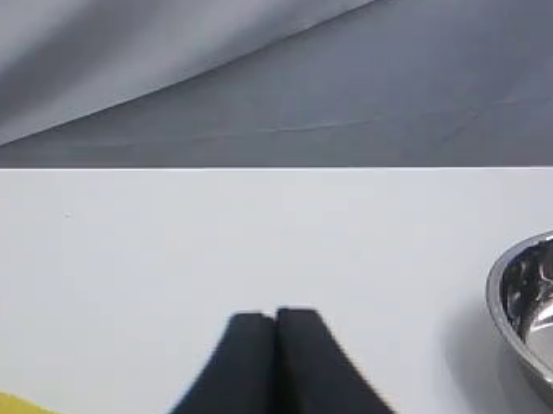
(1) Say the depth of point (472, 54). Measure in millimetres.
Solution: Approximately 1123 millimetres.
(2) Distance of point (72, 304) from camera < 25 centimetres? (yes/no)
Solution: No.
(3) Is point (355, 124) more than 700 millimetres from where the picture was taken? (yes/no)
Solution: Yes.
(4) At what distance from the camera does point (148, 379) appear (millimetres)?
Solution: Approximately 427 millimetres.
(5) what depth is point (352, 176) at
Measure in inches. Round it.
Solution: Approximately 26 inches.
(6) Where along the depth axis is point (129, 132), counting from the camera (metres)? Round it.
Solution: Approximately 1.12 metres.
